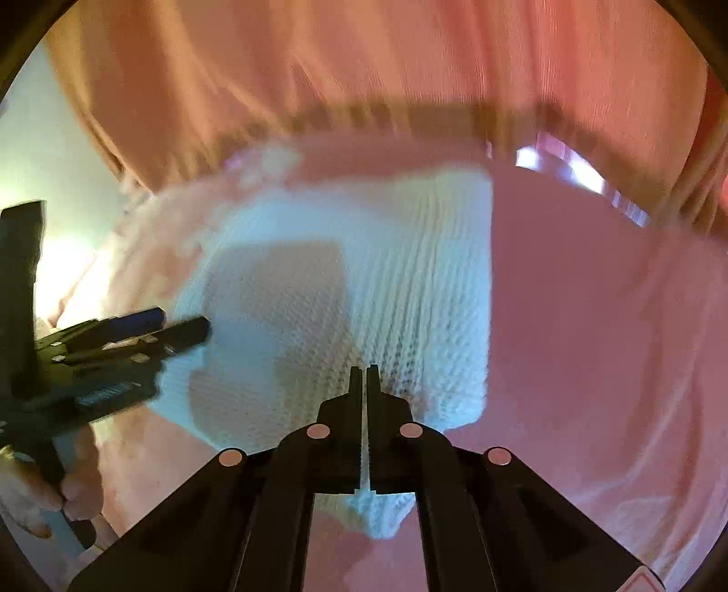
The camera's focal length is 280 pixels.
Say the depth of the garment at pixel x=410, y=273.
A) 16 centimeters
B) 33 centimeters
A) 16 centimeters
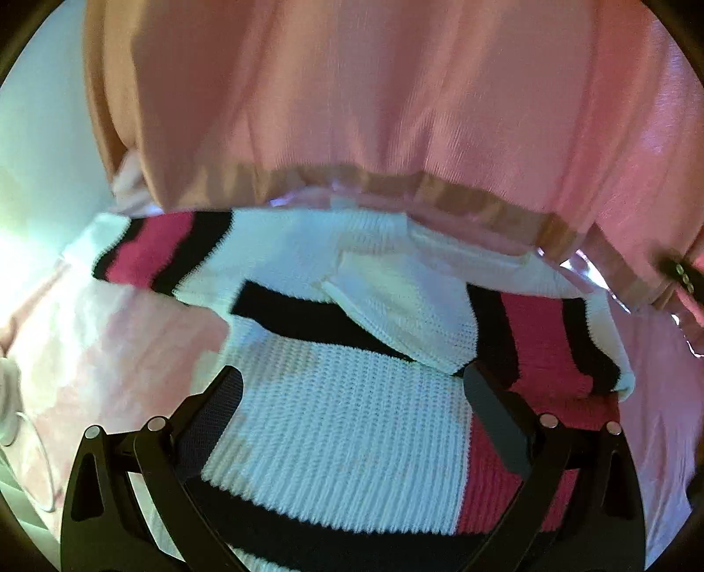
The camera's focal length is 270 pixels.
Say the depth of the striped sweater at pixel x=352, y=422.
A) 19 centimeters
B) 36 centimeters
A) 19 centimeters
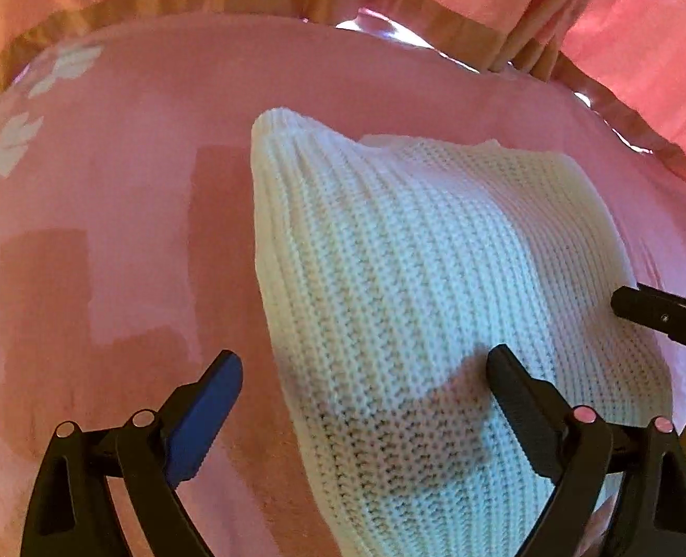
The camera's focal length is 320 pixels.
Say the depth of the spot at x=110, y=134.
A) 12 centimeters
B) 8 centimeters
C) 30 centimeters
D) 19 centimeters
D) 19 centimeters
